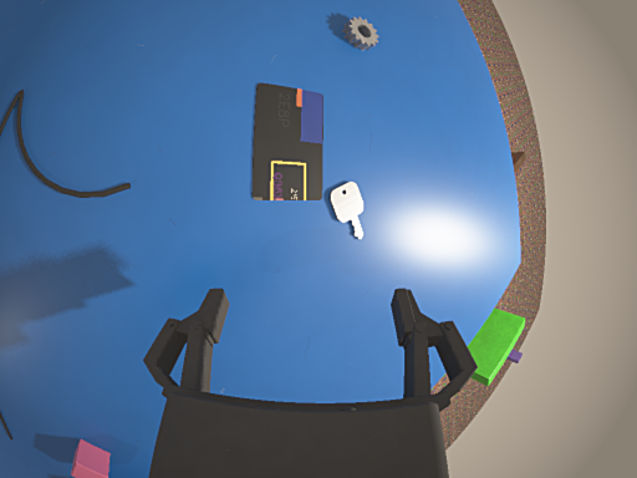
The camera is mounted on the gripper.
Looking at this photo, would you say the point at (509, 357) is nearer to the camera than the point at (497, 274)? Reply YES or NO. NO.
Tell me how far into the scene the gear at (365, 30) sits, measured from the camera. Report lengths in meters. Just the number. 0.184
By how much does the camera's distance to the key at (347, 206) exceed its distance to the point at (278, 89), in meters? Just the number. 0.040
